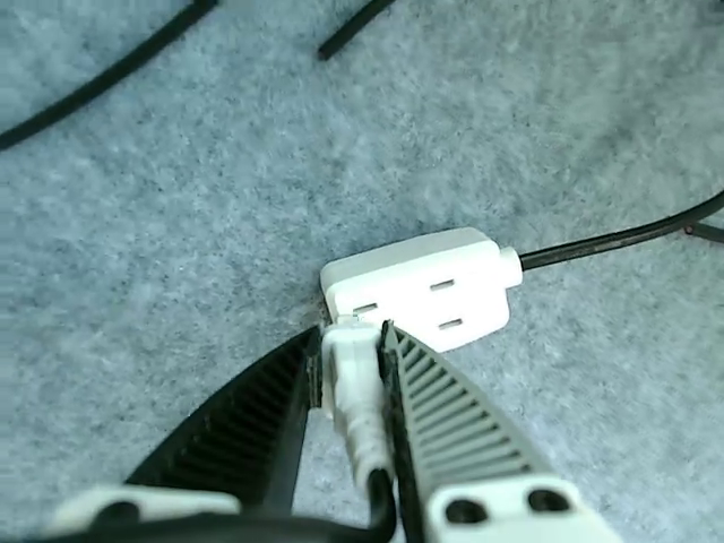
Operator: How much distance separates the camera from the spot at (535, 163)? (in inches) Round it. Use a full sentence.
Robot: The camera sees the spot at (535, 163) at a depth of 6 inches.
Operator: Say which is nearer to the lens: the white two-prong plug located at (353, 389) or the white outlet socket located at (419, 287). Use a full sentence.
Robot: From the camera's viewpoint, the closer of the white two-prong plug located at (353, 389) and the white outlet socket located at (419, 287) is the white two-prong plug.
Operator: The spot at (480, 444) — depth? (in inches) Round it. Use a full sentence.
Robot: The camera sees the spot at (480, 444) at a depth of 3 inches.
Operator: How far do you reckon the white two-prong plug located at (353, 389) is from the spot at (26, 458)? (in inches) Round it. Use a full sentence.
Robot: Going straight from the white two-prong plug located at (353, 389) to the spot at (26, 458) covers 4 inches.
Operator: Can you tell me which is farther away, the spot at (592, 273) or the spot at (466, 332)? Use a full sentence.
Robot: Measured from the camera, the farther of the spot at (592, 273) and the spot at (466, 332) is the spot at (592, 273).
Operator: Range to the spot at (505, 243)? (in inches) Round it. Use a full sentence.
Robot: The spot at (505, 243) is at a depth of 6 inches.
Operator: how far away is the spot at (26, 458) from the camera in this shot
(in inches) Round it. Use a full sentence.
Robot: The spot at (26, 458) appears at a camera distance of 6 inches.
